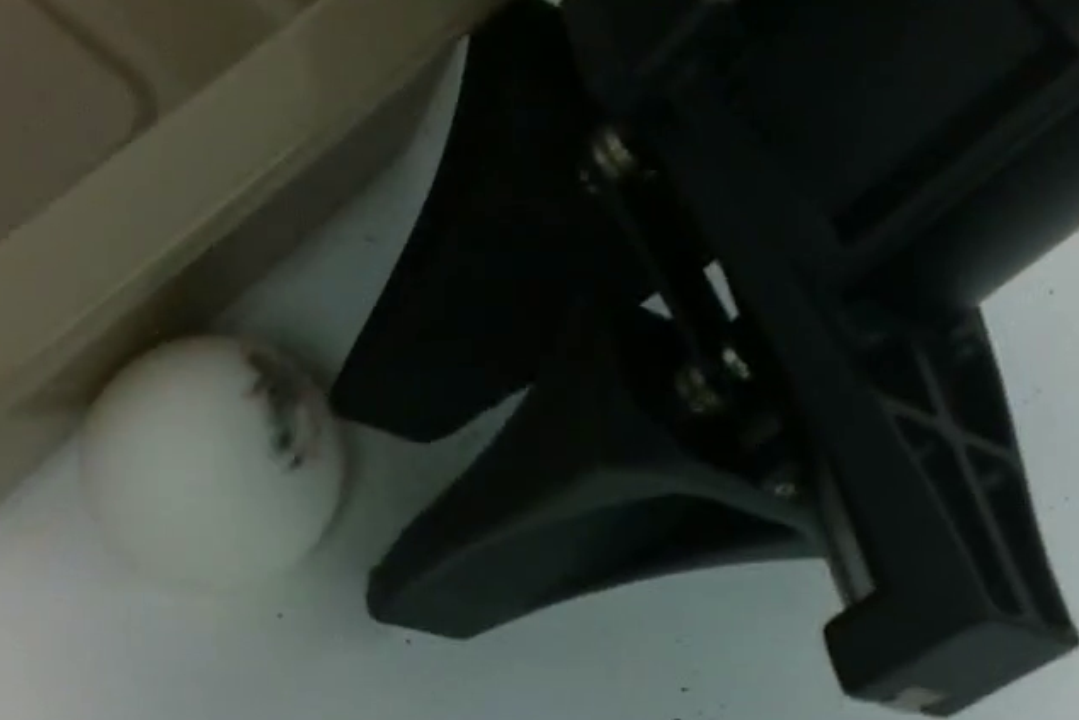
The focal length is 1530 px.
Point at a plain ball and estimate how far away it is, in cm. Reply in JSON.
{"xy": [210, 445], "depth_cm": 24.8}
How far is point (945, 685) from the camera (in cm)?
16.9
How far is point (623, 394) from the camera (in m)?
0.196
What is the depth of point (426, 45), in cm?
20.8
